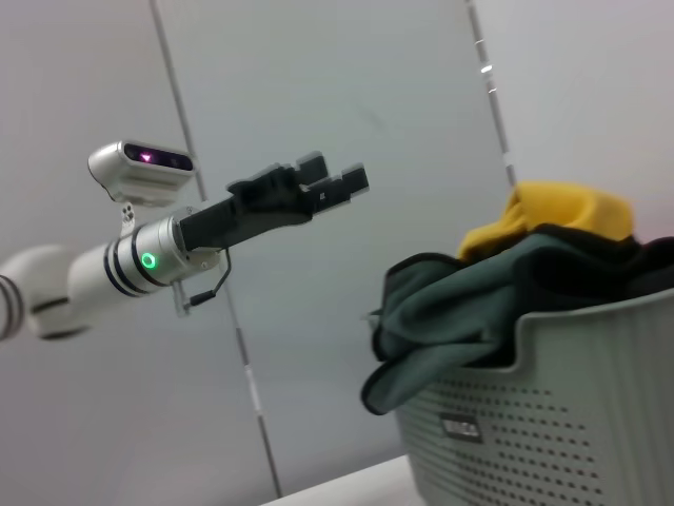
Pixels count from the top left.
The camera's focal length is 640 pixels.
The camera is separated from the towel @ [453, 306] by 17.6 inches.
The real-world distance between the towel @ [453, 306] and the point at [159, 159] is approximately 10.0 inches.
The camera sees the point at [427, 377] at a depth of 17.9 inches.
Depth-wise, of the point at [66, 27] and the point at [434, 462], the nearer is the point at [434, 462].
Of the point at [110, 330] and the point at [655, 404], the one farther from the camera is the point at [110, 330].
The depth of the point at [159, 159] is 19.8 inches.
